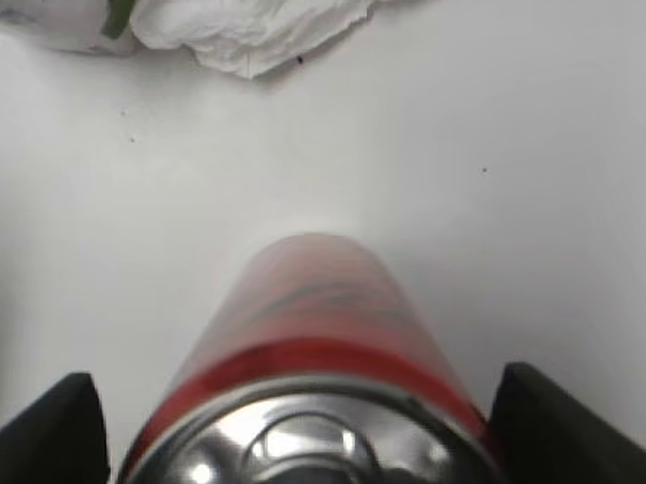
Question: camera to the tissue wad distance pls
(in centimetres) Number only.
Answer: 18.6

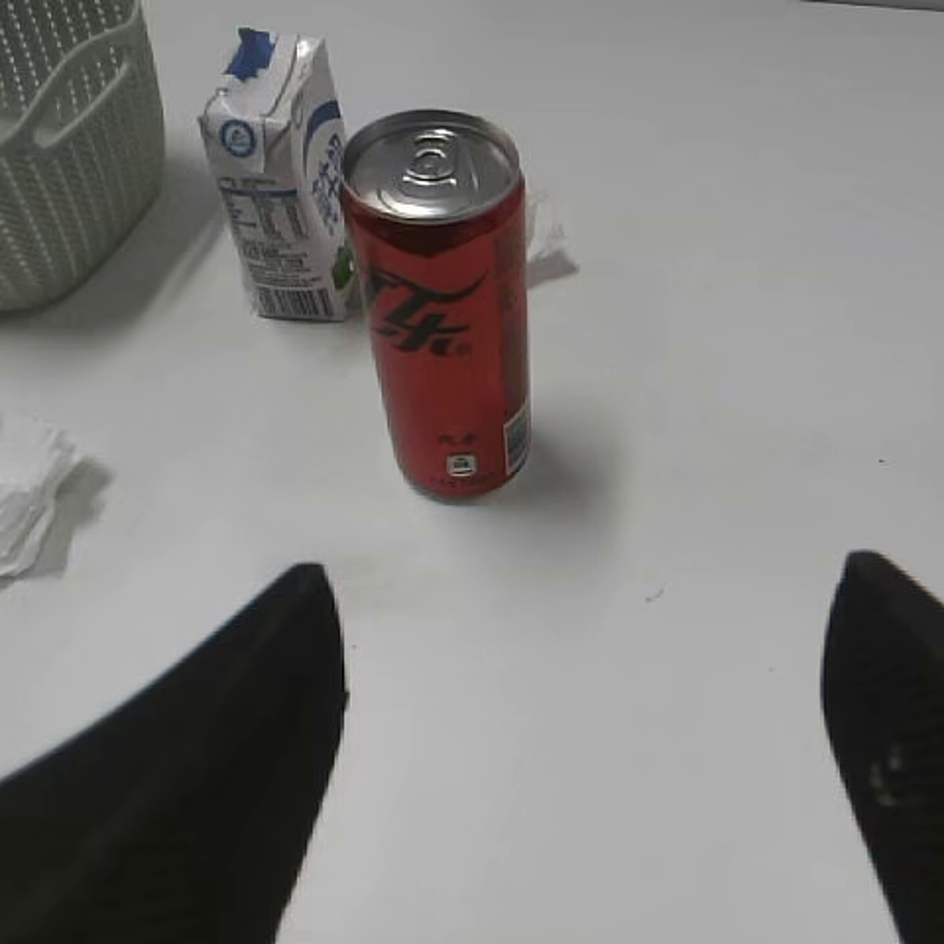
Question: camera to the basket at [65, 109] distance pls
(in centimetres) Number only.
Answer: 39.7

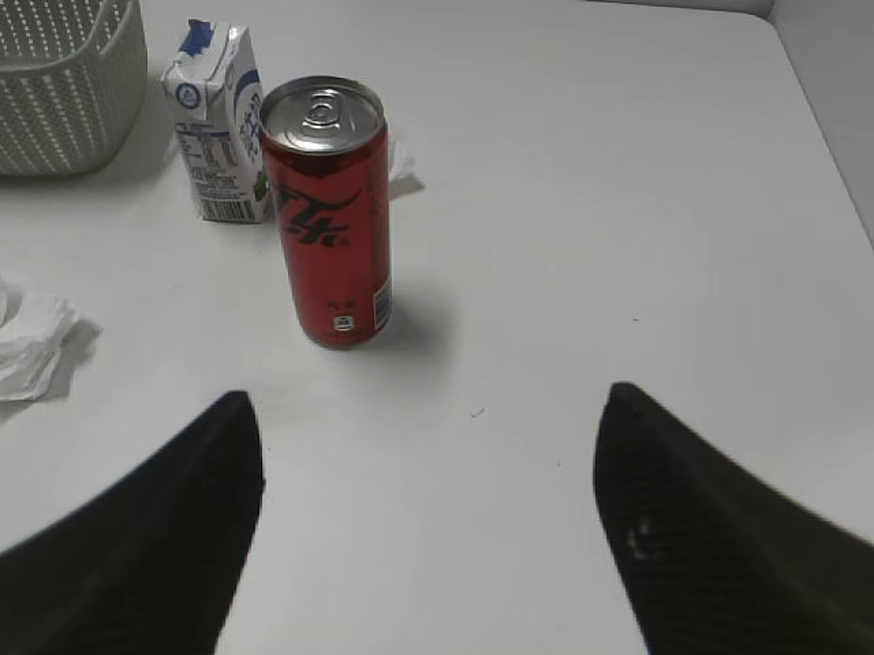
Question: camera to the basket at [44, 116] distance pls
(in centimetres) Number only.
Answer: 38.6

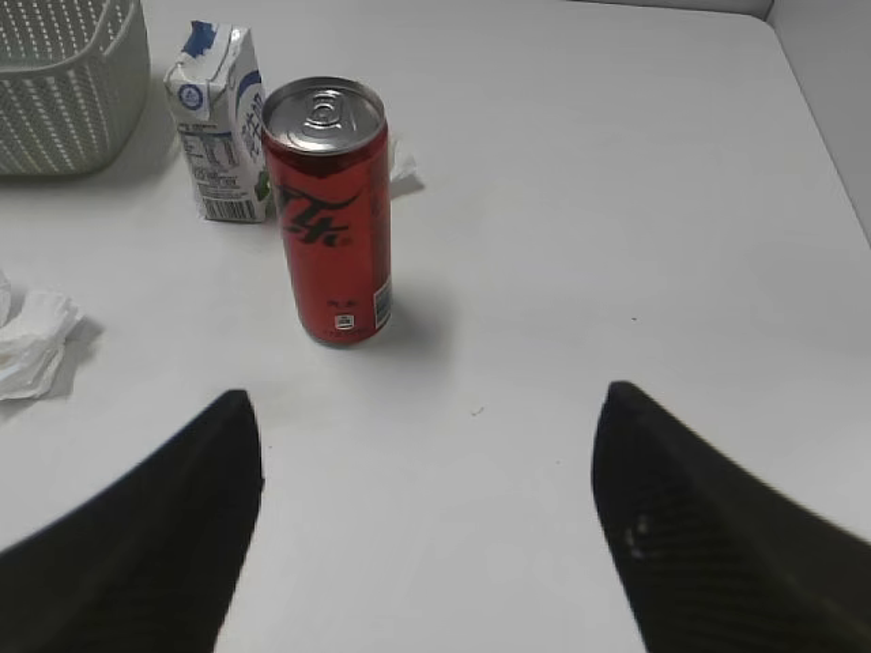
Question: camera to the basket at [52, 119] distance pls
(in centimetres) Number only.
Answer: 38.6

